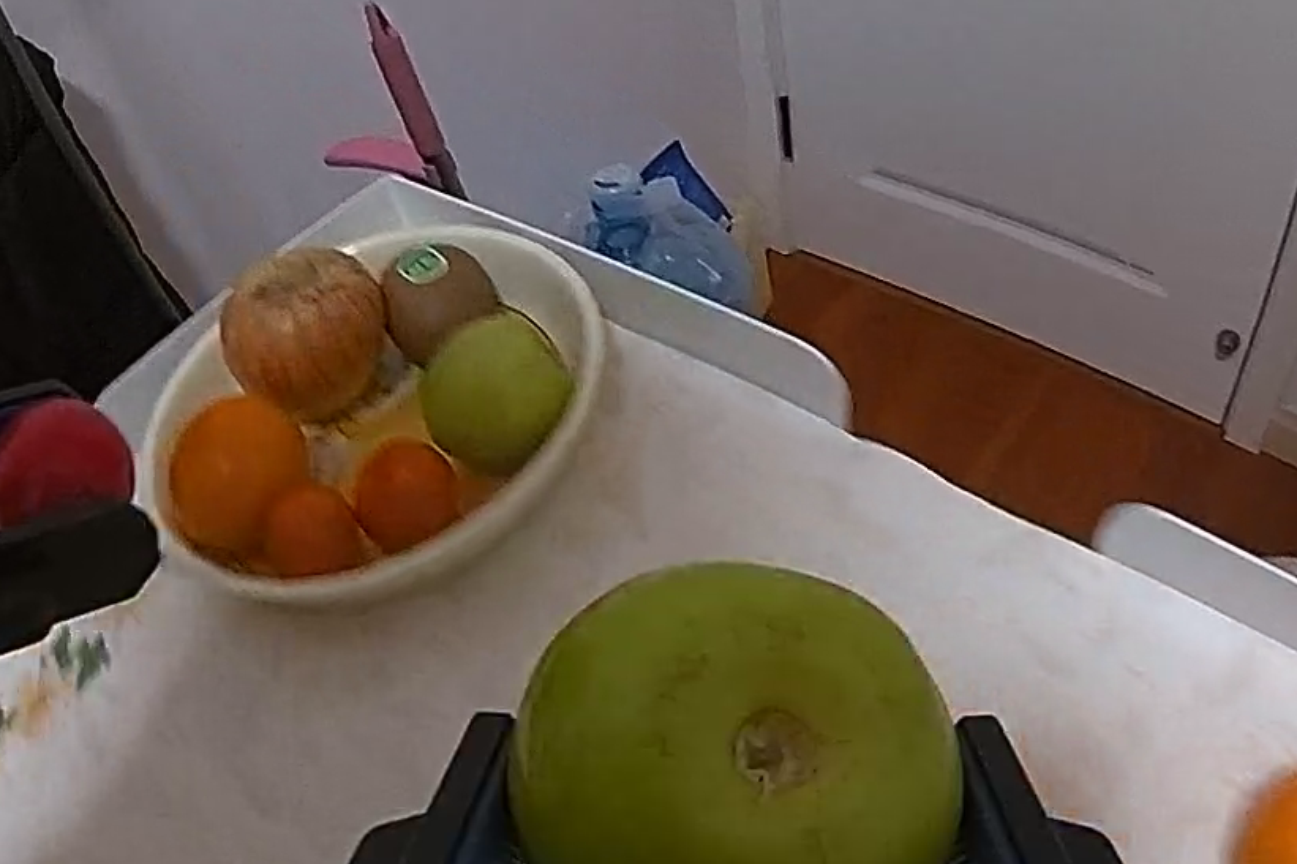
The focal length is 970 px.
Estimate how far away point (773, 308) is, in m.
1.538
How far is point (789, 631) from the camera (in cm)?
9.8
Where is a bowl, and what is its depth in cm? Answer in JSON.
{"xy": [536, 283], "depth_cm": 40.3}
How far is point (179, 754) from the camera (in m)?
0.301
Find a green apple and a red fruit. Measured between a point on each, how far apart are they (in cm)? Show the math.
Green apple: at (738, 774), depth ≈ 9.0 cm
Red fruit: at (62, 454), depth ≈ 13.6 cm
Difference in the image plane ≈ 11.9 cm
Depth difference = 13.6 - 9.0 = 4.6 cm
Distance = √(difference in the image plane² + depth difference²) = √(11.9² + 4.6²) = 12.8 cm
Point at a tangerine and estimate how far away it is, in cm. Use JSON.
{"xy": [237, 454], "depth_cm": 31.7}
